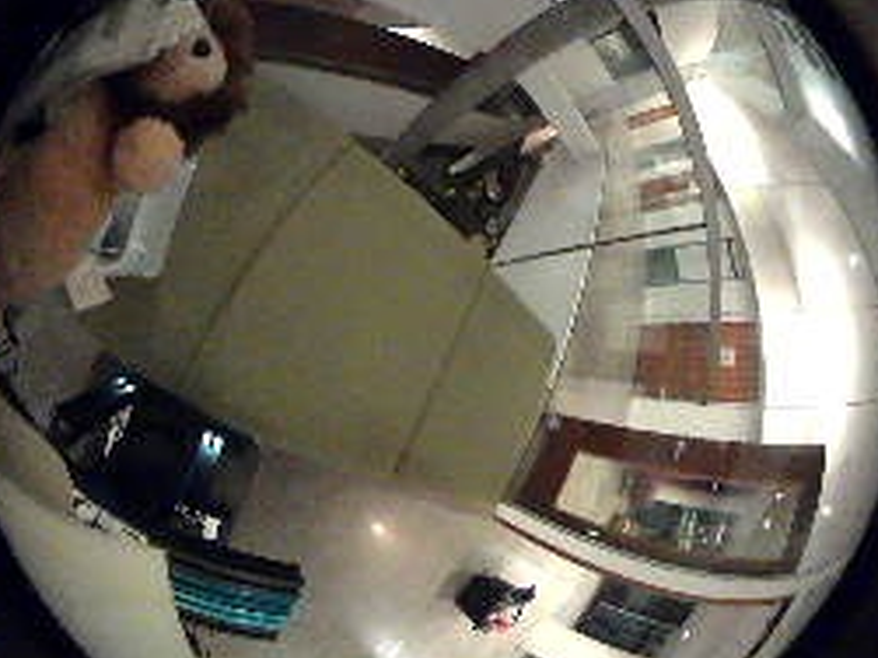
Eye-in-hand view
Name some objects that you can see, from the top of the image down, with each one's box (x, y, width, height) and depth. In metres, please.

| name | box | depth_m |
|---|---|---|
| green partition panel | [182, 147, 304, 325] | 0.578 |
| green partition panel | [399, 273, 157, 227] | 0.861 |

